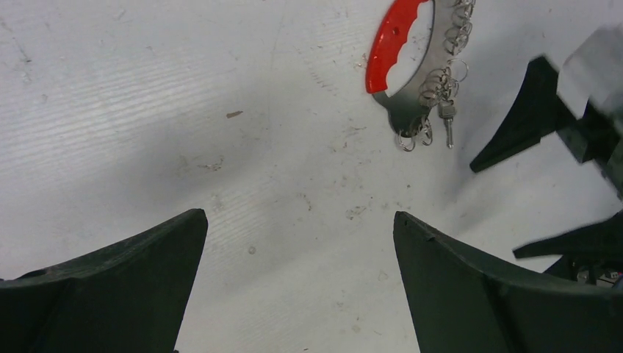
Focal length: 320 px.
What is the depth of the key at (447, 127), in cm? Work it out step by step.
Actual size: about 4.6 cm
Edges: (447, 101), (447, 145)
Size in pixels = 145 - 101 = 44 px
Depth = focal length * actual size / size in pixels = 320 * 4.6 / 44 = 33.5 cm
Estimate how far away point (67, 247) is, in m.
0.207
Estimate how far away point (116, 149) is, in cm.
21.1
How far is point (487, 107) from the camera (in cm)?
35.2
